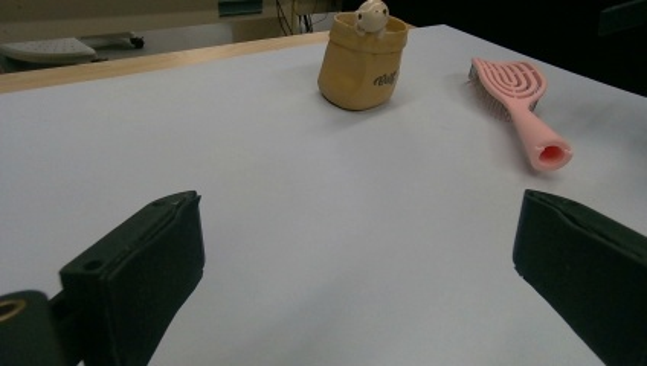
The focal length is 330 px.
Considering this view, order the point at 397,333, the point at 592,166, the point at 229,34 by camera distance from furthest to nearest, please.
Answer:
the point at 229,34 > the point at 592,166 > the point at 397,333

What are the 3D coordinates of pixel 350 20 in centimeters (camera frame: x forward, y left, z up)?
(31.4, -2.5, 15.5)

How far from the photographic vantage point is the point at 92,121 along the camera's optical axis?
0.903 feet

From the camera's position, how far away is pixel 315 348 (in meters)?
0.156

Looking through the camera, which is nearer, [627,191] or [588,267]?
[588,267]

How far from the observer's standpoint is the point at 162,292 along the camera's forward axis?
7.2 centimetres

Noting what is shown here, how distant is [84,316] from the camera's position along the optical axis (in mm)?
57

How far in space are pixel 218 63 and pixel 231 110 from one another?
116 mm

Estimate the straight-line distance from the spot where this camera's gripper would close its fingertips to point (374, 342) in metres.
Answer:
0.087

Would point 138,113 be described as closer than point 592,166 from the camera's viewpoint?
Yes

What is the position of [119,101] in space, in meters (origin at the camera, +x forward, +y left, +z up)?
(0.304, 0.188, 0.076)

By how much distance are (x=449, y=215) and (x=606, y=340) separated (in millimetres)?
175

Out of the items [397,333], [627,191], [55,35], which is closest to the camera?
[397,333]

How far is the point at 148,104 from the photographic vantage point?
305 millimetres

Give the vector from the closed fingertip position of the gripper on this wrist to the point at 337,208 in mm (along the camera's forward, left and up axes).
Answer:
(117, 0, -10)

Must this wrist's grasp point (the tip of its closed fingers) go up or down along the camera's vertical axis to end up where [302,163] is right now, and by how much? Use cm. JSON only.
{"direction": "up", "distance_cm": 2.3}

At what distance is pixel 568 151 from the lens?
27.3 cm

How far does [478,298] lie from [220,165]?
19.5 centimetres

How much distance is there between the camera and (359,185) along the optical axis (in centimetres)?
25.2

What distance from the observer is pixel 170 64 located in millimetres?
383

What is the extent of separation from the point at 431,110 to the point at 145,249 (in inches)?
13.64

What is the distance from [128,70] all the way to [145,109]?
10.3cm

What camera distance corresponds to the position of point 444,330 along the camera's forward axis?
17.1cm

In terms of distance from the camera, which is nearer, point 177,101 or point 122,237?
point 122,237

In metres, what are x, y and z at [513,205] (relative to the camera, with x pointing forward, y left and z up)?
(0.256, -0.147, -0.017)

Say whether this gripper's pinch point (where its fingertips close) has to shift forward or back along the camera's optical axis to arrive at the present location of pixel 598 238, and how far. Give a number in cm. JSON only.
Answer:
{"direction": "back", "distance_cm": 4.7}

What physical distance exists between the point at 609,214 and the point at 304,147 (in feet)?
0.823
